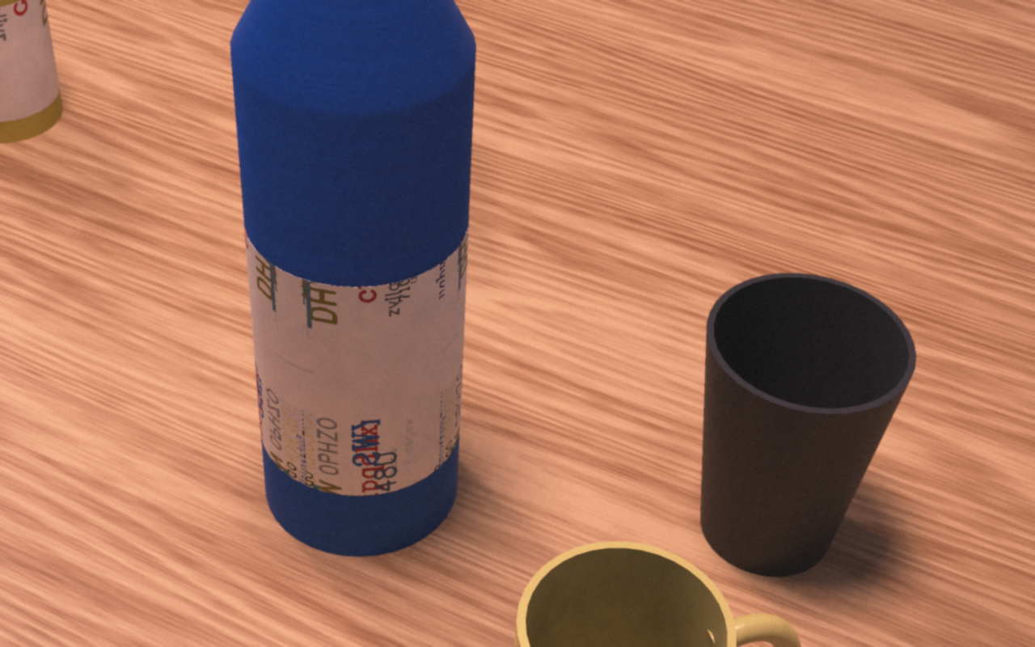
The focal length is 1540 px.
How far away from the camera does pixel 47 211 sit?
0.842 meters

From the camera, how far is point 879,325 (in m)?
0.645

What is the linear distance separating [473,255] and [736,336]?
0.702 ft

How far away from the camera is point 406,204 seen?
0.552 metres

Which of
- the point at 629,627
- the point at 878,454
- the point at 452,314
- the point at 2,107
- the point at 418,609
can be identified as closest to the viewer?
the point at 629,627

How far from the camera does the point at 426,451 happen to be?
0.646m

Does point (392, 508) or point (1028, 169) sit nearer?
point (392, 508)

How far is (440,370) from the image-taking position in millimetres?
622

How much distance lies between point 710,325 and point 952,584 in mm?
170

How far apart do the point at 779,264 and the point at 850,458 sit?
0.240 meters

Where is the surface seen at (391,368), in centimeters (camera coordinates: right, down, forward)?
(-4.9, 1.8, 60.2)

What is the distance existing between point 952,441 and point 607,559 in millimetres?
270

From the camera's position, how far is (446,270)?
1.934 ft

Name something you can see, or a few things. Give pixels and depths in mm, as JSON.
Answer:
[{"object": "cup", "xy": [780, 447], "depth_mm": 612}]

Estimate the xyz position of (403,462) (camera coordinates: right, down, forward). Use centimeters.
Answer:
(-4.7, 5.8, 64.1)

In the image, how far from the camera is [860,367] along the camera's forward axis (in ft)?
2.167

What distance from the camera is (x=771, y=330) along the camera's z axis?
2.193 ft

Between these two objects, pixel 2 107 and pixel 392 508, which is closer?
pixel 392 508
